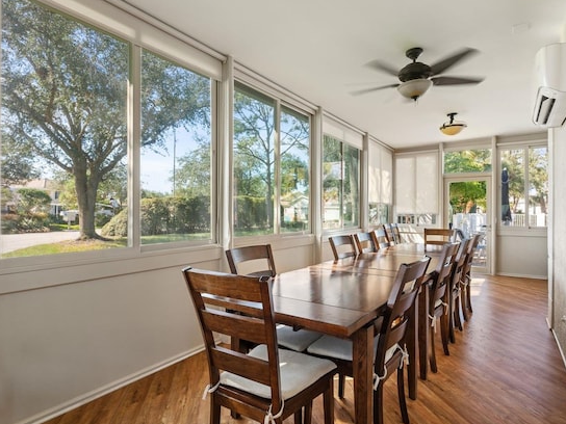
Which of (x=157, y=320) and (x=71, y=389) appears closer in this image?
(x=71, y=389)

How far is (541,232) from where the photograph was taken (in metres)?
6.03

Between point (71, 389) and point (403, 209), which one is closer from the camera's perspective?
point (71, 389)

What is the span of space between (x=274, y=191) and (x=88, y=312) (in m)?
2.34

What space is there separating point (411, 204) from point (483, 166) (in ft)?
5.23

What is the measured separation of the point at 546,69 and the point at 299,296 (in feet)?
6.80

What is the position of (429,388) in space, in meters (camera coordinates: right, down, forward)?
(1.01, 1.21, 2.27)

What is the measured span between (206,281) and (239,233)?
2.20m

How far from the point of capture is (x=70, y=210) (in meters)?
2.23

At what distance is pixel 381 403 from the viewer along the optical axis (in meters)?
1.63

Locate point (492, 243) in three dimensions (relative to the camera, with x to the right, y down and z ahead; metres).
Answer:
(4.12, 0.62, 6.45)

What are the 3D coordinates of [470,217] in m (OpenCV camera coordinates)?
(3.89, 0.12, 6.81)

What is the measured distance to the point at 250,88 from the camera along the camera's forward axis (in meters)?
3.70

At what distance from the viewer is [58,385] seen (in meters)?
2.08

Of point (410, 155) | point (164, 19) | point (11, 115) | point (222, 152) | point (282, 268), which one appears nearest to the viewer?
point (11, 115)

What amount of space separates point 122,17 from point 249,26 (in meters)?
0.93

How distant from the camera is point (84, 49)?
7.55 feet

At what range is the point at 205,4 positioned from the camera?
2.46 metres

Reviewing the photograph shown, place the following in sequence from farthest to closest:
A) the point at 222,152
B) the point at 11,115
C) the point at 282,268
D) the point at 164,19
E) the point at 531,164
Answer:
the point at 531,164 > the point at 282,268 > the point at 222,152 > the point at 164,19 > the point at 11,115

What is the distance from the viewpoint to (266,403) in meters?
1.34

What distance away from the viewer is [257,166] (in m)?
3.79

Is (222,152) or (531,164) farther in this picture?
(531,164)

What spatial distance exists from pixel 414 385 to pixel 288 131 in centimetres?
319
